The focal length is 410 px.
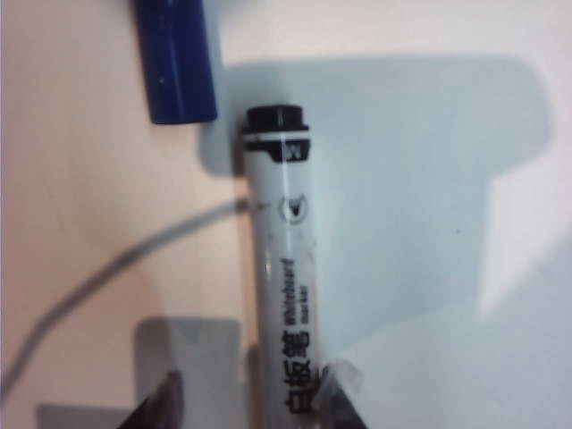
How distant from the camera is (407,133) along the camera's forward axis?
0.326 ft

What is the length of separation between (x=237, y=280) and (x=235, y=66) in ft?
0.180

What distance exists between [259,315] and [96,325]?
50mm

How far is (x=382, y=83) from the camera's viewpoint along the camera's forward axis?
0.320 ft

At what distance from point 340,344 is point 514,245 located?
0.052 metres

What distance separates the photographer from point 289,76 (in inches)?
3.90

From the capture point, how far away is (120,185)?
0.108m

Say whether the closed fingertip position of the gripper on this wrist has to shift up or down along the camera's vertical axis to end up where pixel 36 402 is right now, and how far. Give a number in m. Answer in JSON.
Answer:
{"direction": "down", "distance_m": 0.020}

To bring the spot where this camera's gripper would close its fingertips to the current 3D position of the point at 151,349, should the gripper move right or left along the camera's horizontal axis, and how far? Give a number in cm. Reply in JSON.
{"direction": "left", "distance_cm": 3.1}

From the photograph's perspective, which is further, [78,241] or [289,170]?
[78,241]

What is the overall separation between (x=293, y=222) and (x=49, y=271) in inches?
2.85

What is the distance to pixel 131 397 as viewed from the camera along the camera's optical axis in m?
0.119

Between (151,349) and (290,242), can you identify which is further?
(151,349)

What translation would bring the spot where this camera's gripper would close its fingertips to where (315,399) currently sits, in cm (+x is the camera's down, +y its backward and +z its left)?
(0.9, -0.5, -1.5)

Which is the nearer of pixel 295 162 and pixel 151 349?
pixel 295 162

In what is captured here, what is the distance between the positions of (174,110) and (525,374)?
0.112m

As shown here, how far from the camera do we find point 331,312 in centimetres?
11.0

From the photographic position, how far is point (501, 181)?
10.0cm

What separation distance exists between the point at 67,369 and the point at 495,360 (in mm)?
120

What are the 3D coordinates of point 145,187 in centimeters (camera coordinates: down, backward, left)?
(-0.7, -10.7, 3.8)

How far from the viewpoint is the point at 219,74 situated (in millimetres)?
100

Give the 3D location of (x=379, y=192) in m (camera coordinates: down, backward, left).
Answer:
(-0.005, -0.103, -0.022)

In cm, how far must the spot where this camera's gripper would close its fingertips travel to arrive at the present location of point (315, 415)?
2.1

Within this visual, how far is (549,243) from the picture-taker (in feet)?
0.333

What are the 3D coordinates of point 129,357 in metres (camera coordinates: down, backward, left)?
(0.041, -0.117, 0.046)
